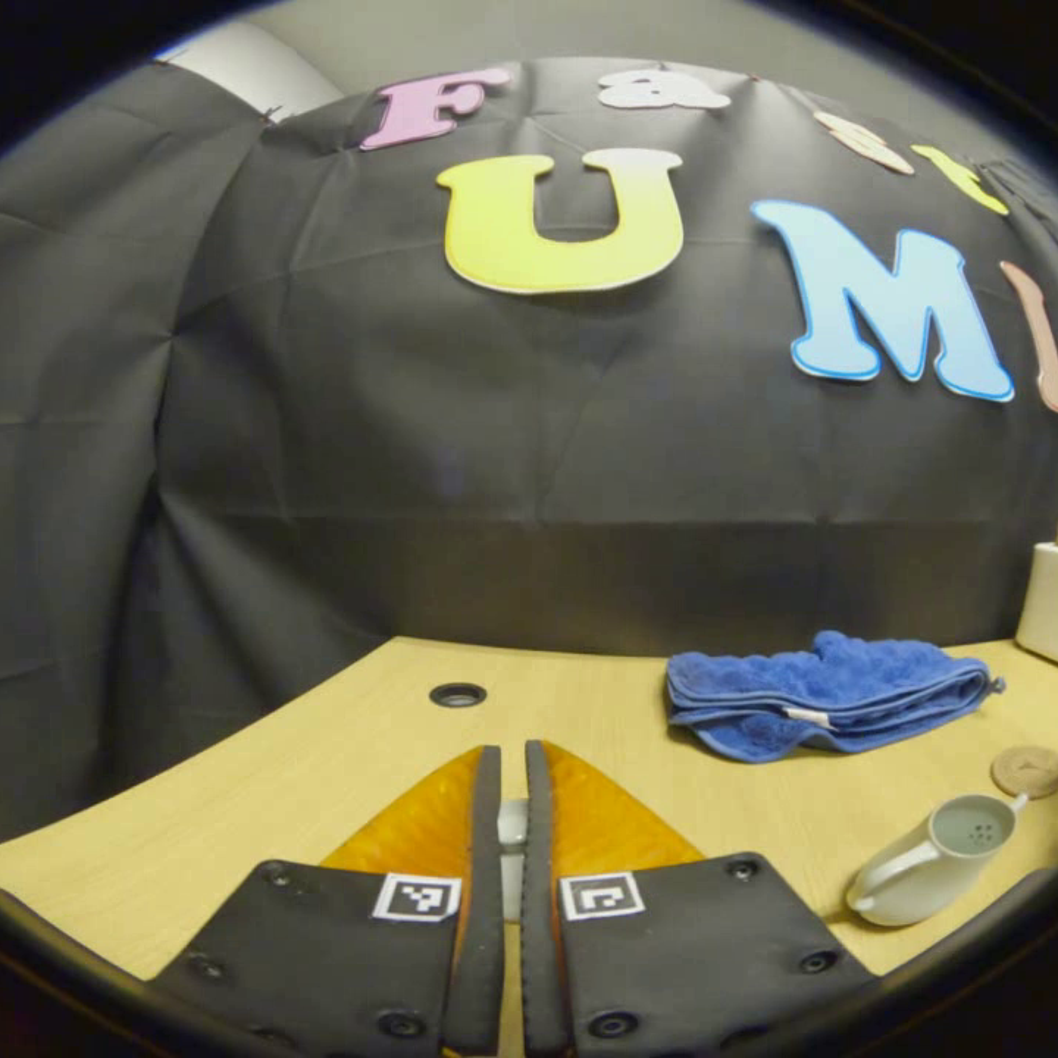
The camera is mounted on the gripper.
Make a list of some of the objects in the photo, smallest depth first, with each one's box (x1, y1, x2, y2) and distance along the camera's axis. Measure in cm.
blue towel: [667, 630, 1004, 763]; 32.6 cm
yellow letter U: [438, 148, 683, 294]; 50.2 cm

